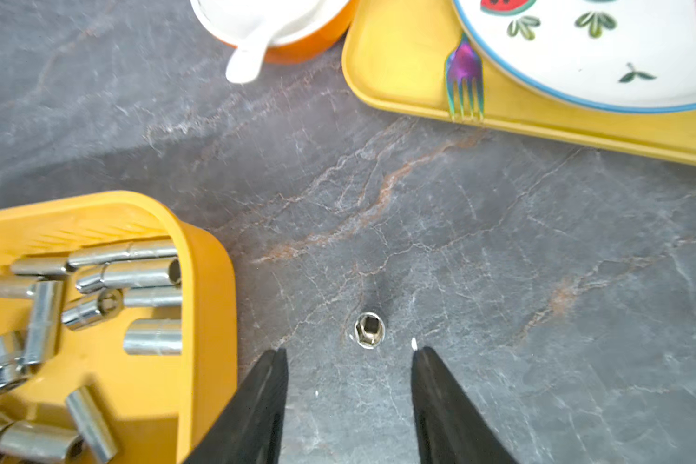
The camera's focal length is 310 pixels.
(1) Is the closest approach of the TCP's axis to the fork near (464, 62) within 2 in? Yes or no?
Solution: no
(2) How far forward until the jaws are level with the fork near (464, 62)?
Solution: 6.3 in along the approach axis.
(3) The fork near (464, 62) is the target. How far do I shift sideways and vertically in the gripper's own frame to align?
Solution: Move the gripper 3.0 in right and 2.5 in up.
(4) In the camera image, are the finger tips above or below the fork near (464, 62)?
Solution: The finger tips appear below the fork near (464, 62) in the camera image.
